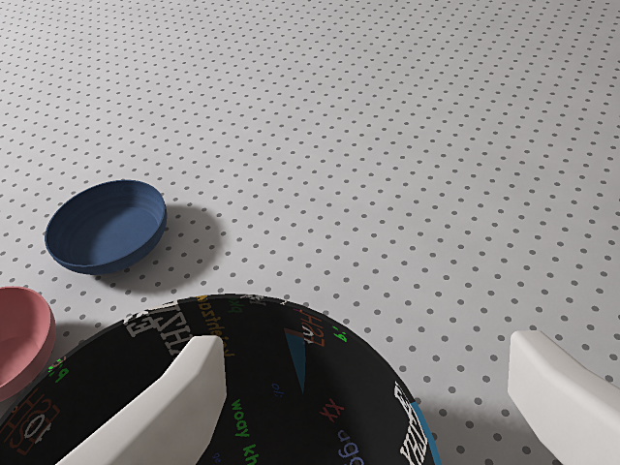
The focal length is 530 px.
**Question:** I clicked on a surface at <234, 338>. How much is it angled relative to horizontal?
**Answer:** 81 deg

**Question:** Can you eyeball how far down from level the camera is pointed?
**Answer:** 47 deg

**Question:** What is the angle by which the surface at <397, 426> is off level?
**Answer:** 82 deg

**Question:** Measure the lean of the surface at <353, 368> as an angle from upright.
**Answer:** 6 deg

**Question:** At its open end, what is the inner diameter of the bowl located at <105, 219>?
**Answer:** 8.9 centimeters

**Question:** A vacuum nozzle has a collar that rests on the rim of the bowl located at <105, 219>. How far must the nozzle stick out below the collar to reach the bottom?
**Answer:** 2.0 centimeters

